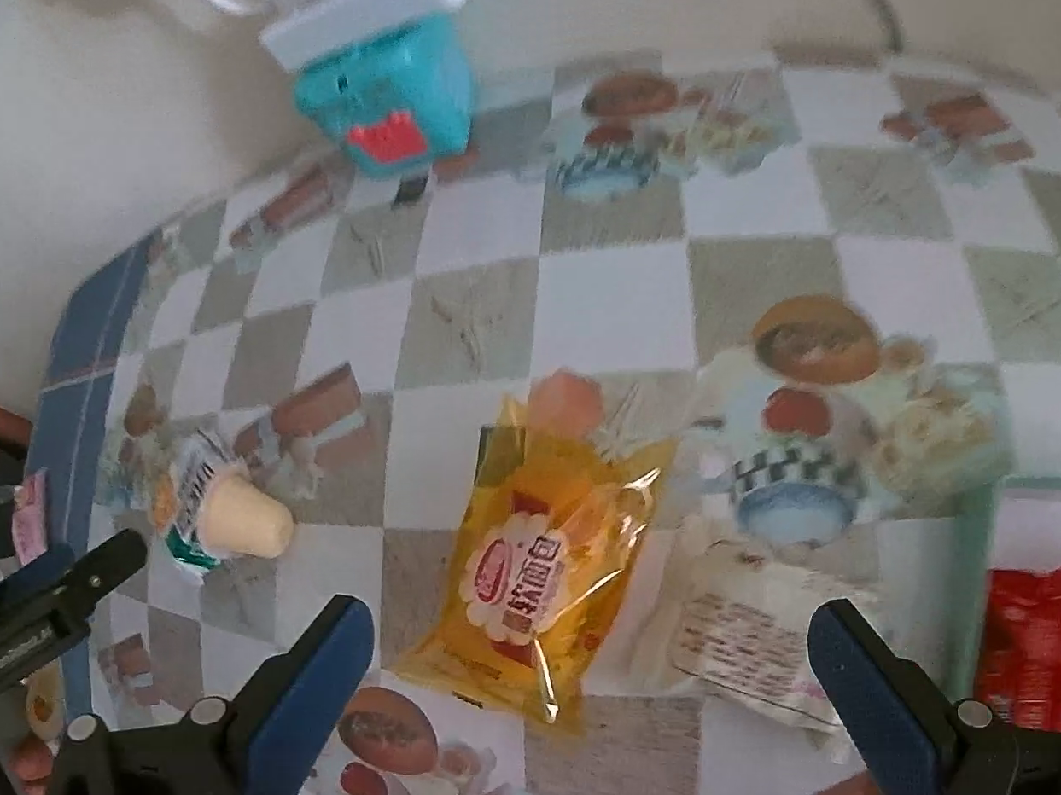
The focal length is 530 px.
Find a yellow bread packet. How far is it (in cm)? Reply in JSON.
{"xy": [545, 547], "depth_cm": 15.3}
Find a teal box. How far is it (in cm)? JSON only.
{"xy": [394, 96], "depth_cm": 20.4}
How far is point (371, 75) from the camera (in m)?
0.19
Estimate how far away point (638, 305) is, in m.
0.21
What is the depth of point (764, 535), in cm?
17.7
